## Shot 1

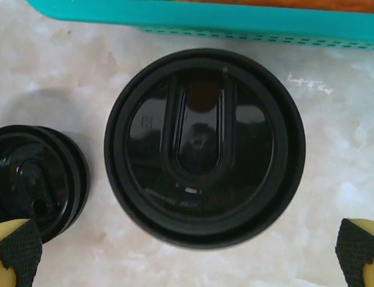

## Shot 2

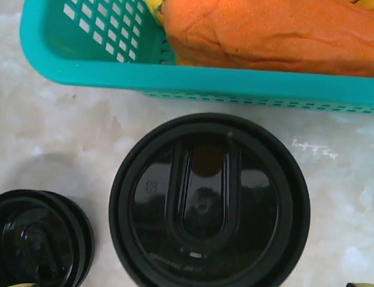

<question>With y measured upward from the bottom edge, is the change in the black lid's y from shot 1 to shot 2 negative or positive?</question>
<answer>negative</answer>
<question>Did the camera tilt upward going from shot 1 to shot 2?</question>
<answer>yes</answer>
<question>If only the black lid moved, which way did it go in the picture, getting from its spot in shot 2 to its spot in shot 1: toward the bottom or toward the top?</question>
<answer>toward the top</answer>
